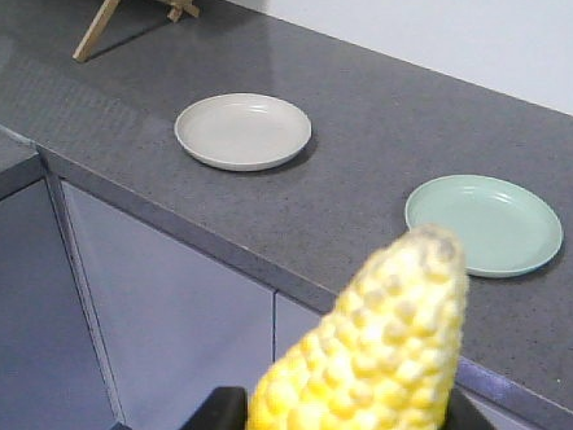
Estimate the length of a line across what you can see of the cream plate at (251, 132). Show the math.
Actual size: about 19.6 cm
Edge pixels: (175, 132), (310, 132)
Size in pixels = 310 - 175 = 135 px
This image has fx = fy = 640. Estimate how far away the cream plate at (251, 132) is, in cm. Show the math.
Depth = focal length * actual size / size in pixels = 640 * 19.6 / 135 = 92.9 cm
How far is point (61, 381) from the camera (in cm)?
122.5
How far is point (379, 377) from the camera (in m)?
0.10
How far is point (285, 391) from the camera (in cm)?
10.6
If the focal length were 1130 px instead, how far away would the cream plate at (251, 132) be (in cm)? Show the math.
Depth = focal length * actual size / size in pixels = 1130 * 19.6 / 135 = 164.1 cm
